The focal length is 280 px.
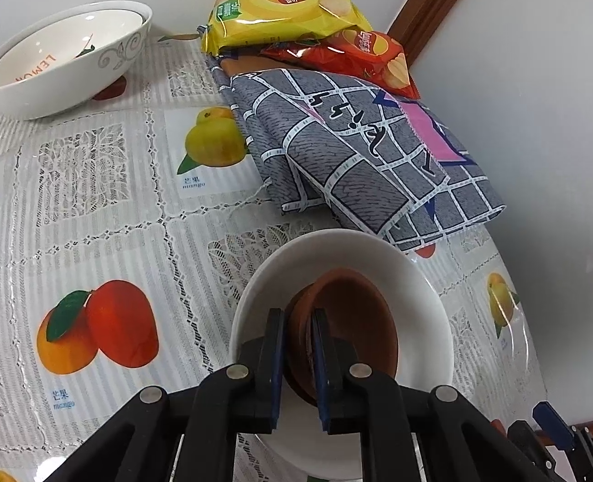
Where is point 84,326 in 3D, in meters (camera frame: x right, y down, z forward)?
(-0.125, 0.049, 0.124)

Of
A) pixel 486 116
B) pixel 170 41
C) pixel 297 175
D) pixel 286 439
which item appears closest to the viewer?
pixel 286 439

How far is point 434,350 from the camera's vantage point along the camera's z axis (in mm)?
140

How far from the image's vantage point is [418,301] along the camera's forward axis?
0.151 metres

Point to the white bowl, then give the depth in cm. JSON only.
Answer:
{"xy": [419, 290], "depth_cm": 15.1}

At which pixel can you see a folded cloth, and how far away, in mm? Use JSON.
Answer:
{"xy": [360, 157], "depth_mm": 167}

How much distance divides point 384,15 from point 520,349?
0.585 metres

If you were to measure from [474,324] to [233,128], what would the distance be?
0.964 feet

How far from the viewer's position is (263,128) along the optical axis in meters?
0.201

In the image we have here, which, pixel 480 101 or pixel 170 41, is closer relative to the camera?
pixel 170 41

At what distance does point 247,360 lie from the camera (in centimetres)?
8.6

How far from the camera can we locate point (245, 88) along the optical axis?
197 mm

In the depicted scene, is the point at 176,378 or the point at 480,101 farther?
the point at 480,101

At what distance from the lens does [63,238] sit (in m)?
0.140

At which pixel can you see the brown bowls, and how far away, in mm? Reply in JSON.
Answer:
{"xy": [346, 331], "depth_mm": 139}

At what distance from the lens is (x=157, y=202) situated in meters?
0.177

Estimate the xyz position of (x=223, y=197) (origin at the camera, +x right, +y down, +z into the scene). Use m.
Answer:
(-0.052, -0.031, 0.196)

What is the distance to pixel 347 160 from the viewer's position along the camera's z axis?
0.163 metres

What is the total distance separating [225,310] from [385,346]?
9.5 cm

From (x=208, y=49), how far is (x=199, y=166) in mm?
157
